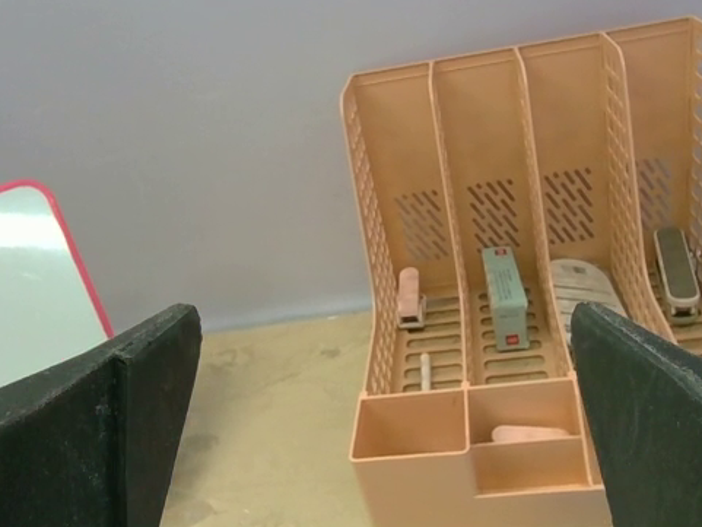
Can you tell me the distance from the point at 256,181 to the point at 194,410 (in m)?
0.253

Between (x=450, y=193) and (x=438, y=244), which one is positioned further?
(x=438, y=244)

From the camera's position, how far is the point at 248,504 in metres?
0.544

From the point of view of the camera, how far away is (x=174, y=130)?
68.8cm

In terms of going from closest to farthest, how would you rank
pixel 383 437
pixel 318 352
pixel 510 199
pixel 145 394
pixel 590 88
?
pixel 145 394 → pixel 383 437 → pixel 590 88 → pixel 510 199 → pixel 318 352

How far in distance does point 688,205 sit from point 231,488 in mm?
519

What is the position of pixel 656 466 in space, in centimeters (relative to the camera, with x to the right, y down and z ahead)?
(5.0, 3.4, 10.2)

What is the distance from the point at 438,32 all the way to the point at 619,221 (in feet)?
0.841

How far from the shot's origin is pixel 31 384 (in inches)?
3.87

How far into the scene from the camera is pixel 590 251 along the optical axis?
0.675 meters

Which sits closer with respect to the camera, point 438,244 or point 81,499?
point 81,499

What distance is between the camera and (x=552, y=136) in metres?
0.620

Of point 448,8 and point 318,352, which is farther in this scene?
point 318,352

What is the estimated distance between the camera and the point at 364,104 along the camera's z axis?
0.627m

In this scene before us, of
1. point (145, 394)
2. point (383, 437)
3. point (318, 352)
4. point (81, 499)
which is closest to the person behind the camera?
point (81, 499)

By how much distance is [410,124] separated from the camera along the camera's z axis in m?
0.633

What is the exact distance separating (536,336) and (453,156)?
20.0 centimetres

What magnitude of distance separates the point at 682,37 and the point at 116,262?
25.93 inches

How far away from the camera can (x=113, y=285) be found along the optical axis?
2.620 feet

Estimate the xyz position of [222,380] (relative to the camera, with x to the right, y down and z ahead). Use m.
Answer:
(-0.138, 0.127, 0.702)

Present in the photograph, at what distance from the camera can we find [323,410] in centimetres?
62.3

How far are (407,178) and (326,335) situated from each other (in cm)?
20.3

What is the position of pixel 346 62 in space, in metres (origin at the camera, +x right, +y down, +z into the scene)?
(-0.004, -0.202, 0.634)
